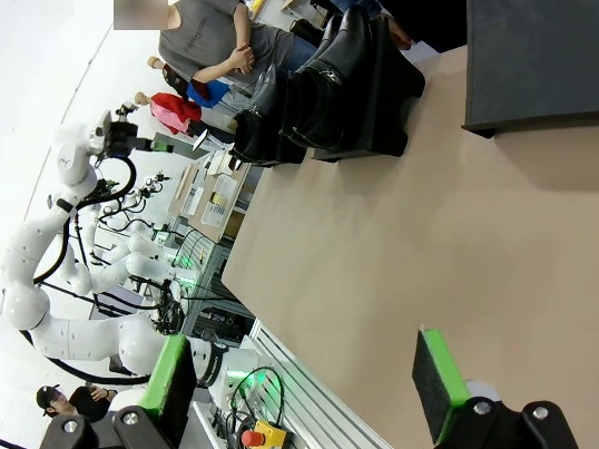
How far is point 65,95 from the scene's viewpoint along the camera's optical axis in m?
2.958

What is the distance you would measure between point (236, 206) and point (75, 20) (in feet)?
8.079

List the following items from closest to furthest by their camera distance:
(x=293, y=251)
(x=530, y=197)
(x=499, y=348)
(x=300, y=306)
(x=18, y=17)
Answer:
1. (x=499, y=348)
2. (x=530, y=197)
3. (x=300, y=306)
4. (x=293, y=251)
5. (x=18, y=17)

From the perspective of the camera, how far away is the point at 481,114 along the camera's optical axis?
421mm

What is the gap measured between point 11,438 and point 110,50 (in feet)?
10.776

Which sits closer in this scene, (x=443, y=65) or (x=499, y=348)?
(x=499, y=348)

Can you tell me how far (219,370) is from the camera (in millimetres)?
1066

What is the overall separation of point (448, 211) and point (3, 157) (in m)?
3.648

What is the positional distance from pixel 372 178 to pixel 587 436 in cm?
54.1

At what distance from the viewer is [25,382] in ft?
8.652

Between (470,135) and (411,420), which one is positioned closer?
(411,420)

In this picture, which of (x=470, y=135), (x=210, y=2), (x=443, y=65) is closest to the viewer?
(x=470, y=135)

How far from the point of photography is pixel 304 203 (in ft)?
3.036

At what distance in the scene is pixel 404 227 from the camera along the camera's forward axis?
0.575 metres

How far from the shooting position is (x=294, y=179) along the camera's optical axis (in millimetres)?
1027

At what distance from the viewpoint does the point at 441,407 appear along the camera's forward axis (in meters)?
0.103

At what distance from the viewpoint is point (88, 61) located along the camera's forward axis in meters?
2.988

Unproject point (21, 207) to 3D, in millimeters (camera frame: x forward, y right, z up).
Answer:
(2942, -2427, 159)

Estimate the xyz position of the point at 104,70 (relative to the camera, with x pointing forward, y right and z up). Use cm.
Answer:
(306.2, -169.7, 135.4)

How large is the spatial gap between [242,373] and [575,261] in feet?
3.069

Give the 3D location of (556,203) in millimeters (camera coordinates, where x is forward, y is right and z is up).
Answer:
(361, 267, 23)

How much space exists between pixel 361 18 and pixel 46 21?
3479 mm
